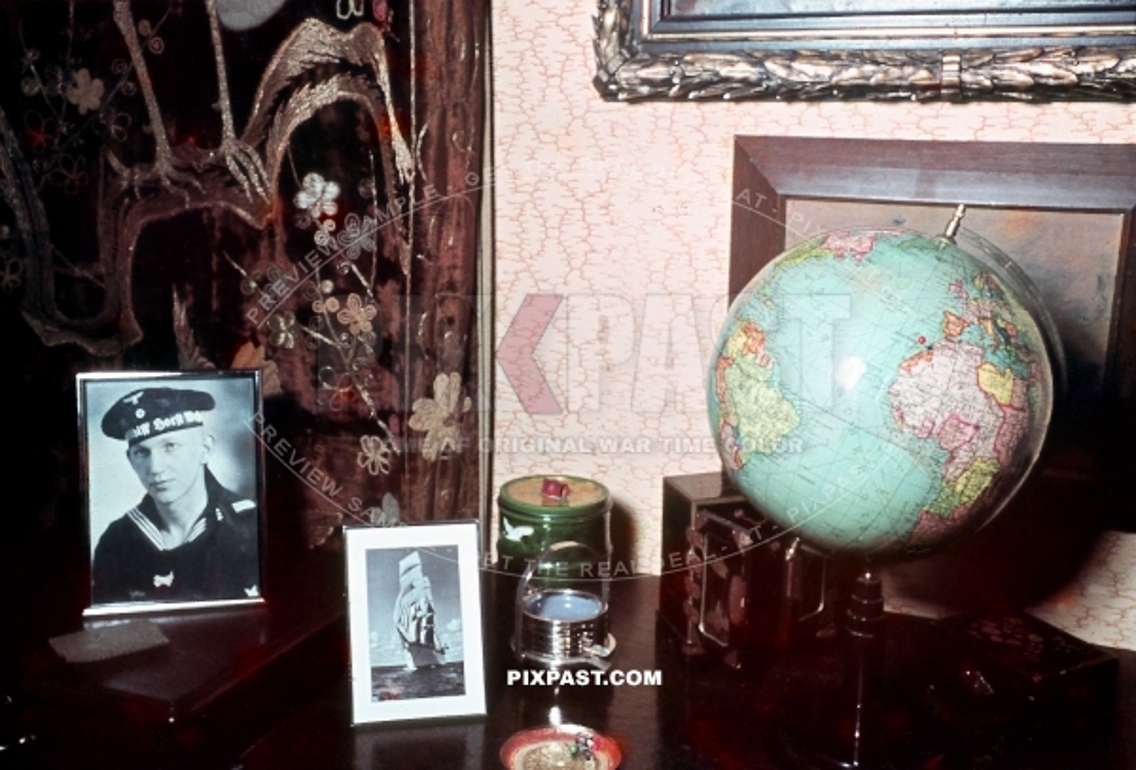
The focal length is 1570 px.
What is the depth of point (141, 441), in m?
1.53
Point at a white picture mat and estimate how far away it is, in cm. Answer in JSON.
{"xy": [364, 625], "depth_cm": 145.5}
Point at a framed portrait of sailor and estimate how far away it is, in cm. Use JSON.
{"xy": [171, 489], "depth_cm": 153.6}
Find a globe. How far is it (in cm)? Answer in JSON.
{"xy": [881, 392], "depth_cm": 128.1}
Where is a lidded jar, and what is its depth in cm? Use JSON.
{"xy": [551, 517], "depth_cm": 160.1}
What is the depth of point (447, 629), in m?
1.47
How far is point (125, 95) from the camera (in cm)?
166.7
